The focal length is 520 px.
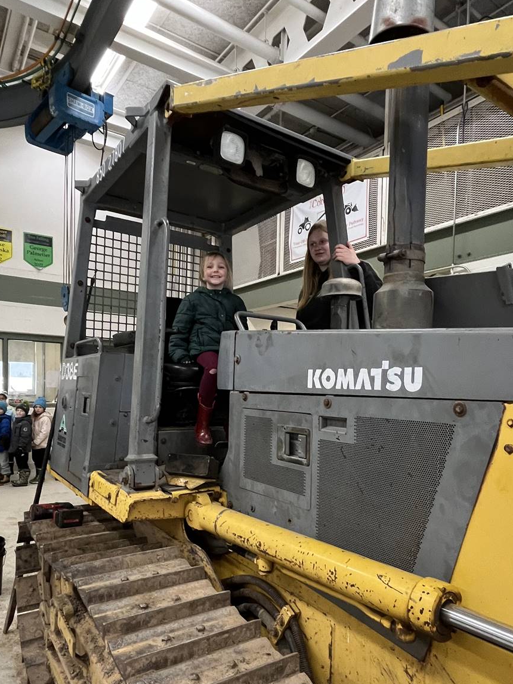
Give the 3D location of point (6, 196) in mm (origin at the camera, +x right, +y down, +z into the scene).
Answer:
(-5057, -2874, 10849)

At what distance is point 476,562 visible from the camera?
4.37ft

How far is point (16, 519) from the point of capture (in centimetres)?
667

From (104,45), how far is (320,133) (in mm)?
4659

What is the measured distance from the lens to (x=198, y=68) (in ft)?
25.5

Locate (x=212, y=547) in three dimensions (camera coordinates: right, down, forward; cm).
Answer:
(-22, 104, 249)

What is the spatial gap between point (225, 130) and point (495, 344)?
1715 mm

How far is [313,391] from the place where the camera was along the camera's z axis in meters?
1.87

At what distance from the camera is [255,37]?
7.31 metres

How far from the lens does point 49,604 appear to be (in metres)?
2.56

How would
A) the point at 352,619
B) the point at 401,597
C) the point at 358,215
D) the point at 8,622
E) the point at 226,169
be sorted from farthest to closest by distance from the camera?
the point at 358,215
the point at 8,622
the point at 226,169
the point at 352,619
the point at 401,597

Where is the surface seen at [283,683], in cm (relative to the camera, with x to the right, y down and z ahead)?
(8, 104, 146)

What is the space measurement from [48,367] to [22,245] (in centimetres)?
253

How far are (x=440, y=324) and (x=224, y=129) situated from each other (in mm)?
1341

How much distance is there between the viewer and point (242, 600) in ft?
7.52

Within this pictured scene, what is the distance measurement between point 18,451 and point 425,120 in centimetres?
940

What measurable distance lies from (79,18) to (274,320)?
626 cm

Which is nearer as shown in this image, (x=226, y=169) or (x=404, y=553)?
(x=404, y=553)

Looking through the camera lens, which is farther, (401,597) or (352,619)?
(352,619)

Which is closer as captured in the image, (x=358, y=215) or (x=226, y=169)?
(x=226, y=169)

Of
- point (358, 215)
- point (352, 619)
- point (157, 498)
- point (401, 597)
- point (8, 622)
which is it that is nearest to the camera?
point (401, 597)

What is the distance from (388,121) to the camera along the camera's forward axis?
92.4 inches

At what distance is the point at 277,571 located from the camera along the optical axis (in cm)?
206
